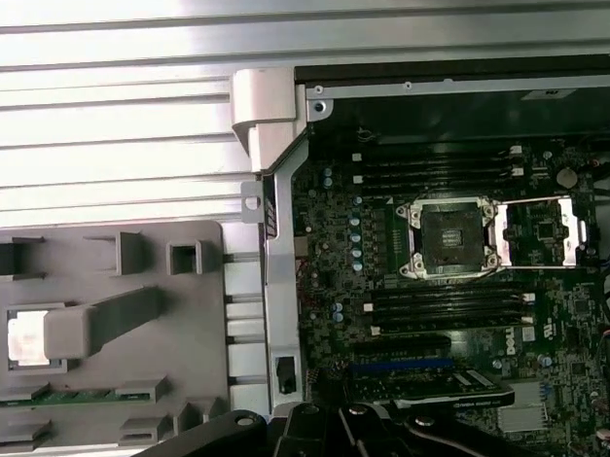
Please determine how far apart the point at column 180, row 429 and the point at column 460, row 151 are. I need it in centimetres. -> approximately 35.7 centimetres
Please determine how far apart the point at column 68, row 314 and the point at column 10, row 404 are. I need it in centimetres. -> approximately 19.2 centimetres
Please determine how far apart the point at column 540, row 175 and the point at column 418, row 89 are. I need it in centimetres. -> approximately 22.6 centimetres
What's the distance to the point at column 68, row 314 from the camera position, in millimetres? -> approximately 228 millimetres
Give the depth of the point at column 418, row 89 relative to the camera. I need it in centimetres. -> approximately 21.5 centimetres
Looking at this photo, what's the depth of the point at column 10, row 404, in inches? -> approximately 13.2 inches
